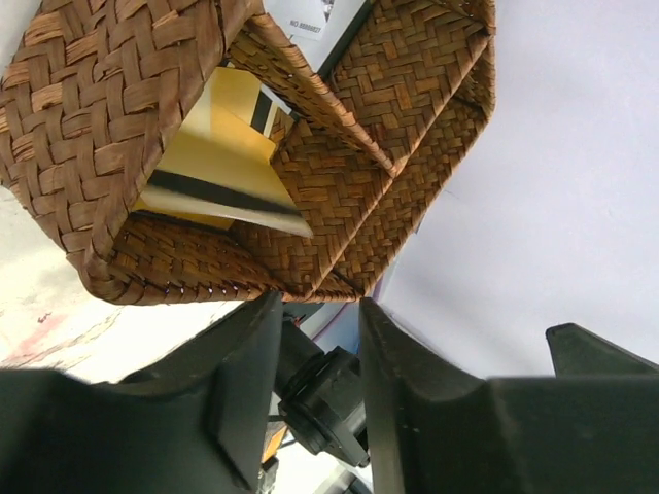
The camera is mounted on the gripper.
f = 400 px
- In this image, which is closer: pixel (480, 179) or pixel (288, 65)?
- pixel (288, 65)
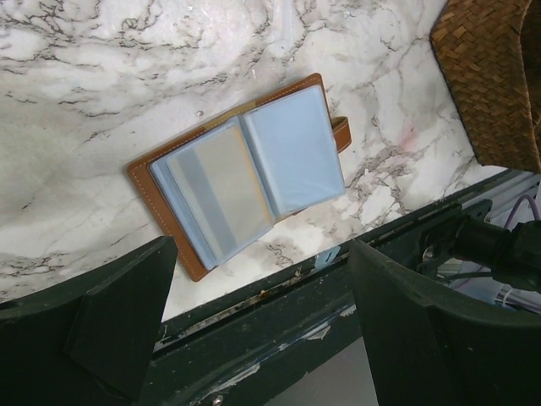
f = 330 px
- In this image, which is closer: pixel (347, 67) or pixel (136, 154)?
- pixel (136, 154)
